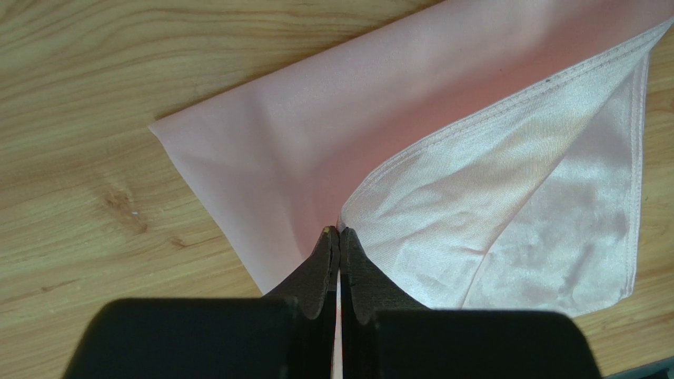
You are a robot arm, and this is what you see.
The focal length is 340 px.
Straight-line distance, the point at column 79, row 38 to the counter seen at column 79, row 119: 34 mm.
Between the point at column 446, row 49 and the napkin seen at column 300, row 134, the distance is 81 mm.
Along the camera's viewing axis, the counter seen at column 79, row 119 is 150 mm out.
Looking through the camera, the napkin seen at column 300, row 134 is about 168 mm away.
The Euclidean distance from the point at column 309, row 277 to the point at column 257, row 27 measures 112 mm.
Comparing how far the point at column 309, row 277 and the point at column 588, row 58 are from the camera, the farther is the point at column 588, row 58.
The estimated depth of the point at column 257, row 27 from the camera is 146 mm.
